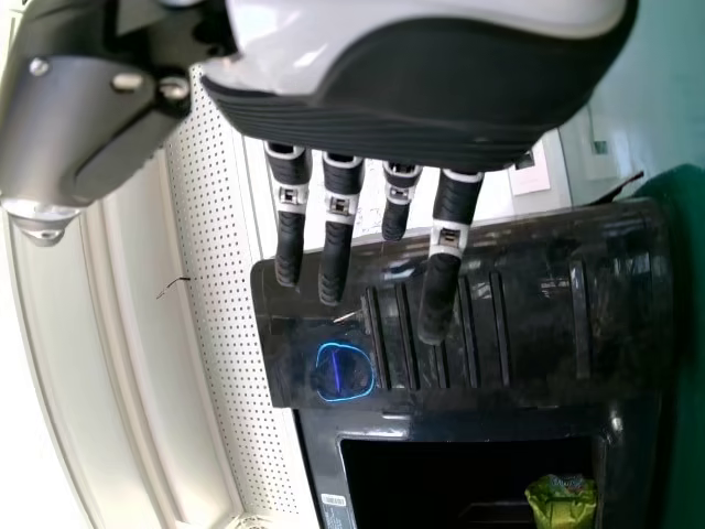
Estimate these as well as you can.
Question: How far is it from point (111, 302) over to the packet seen at (562, 501)? Use inches. A rough figure will do. Just the number.
Answer: 38

Question: I'd like to know the distance between point (223, 466) and point (690, 228). Use inches. A rough figure will do. Just the number.
Answer: 50

Question: From the camera's viewpoint, is point (111, 302) closer in than the packet seen at (562, 501)?
Answer: No.

Question: Would you say point (328, 363) is behind point (690, 228), depth-wise, from the camera's view?
Answer: Yes.

Question: Tell me if point (35, 392) is nearer to the camera than 9.5 inches.
Answer: No.

Question: How far do you reckon point (182, 180) is from point (35, 392)? Use inches. A rough figure will do. Just the number.
Answer: 28

